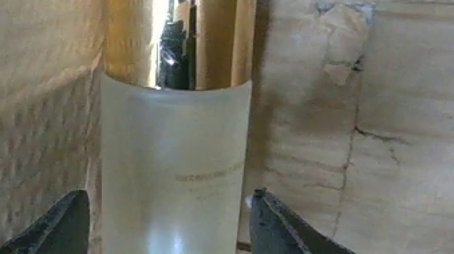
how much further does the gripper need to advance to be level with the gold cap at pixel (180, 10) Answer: That'd be 1.4 inches.
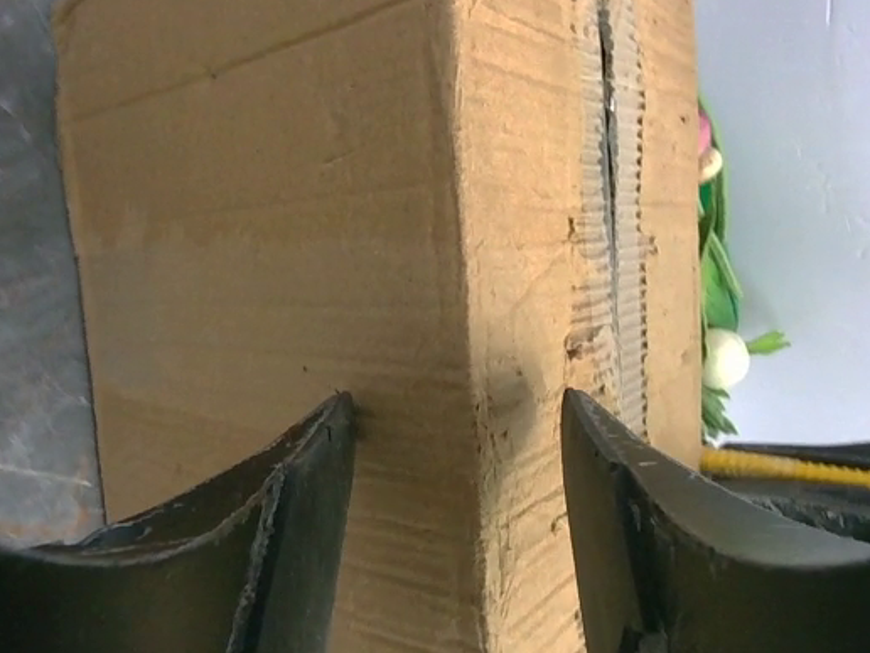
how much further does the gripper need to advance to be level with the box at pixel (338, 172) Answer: That'd be 1.6 inches.
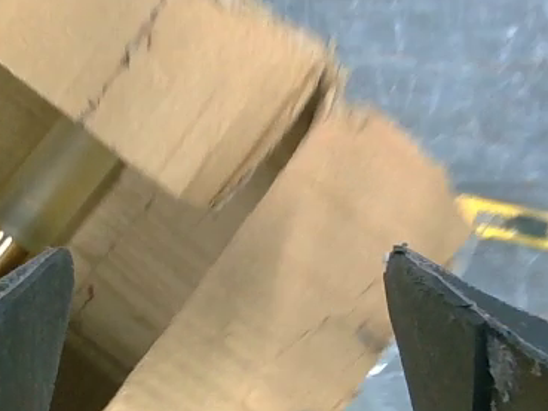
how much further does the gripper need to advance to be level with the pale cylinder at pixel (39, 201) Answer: That'd be 5.4 inches.
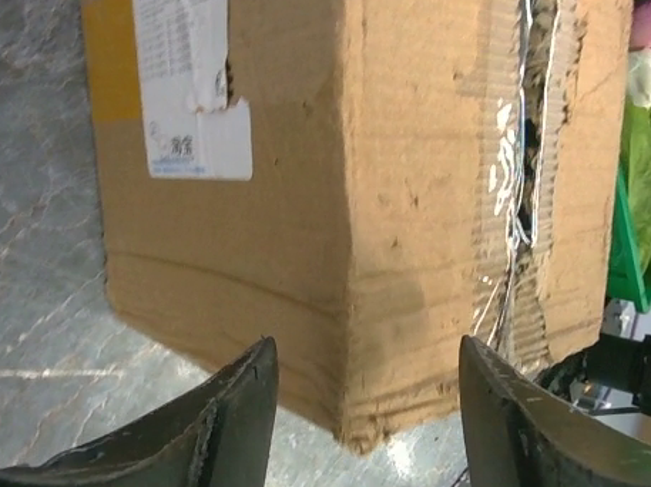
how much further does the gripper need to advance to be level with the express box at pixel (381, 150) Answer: That'd be 1.3 inches.
